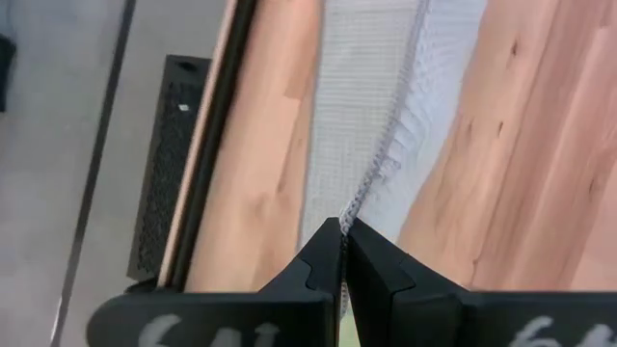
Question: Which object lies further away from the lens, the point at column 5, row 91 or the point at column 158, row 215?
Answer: the point at column 5, row 91

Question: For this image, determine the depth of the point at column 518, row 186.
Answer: 29.6 cm

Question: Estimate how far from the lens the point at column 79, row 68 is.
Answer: 175.6 cm

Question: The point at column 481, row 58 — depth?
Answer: 30.9 cm

